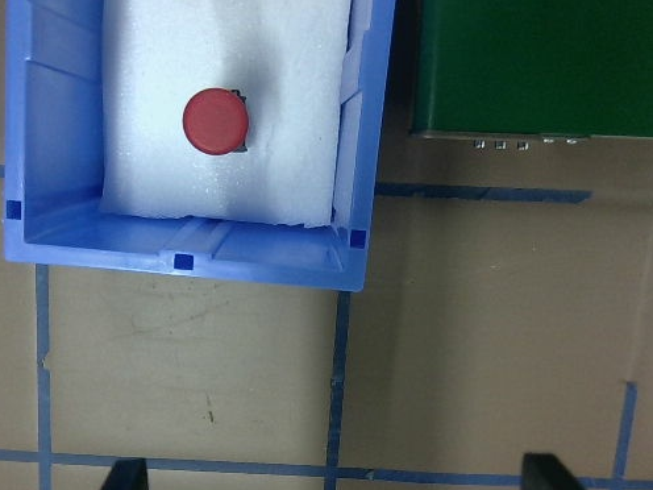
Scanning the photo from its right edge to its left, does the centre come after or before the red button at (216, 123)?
before
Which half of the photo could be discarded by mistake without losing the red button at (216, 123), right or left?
right
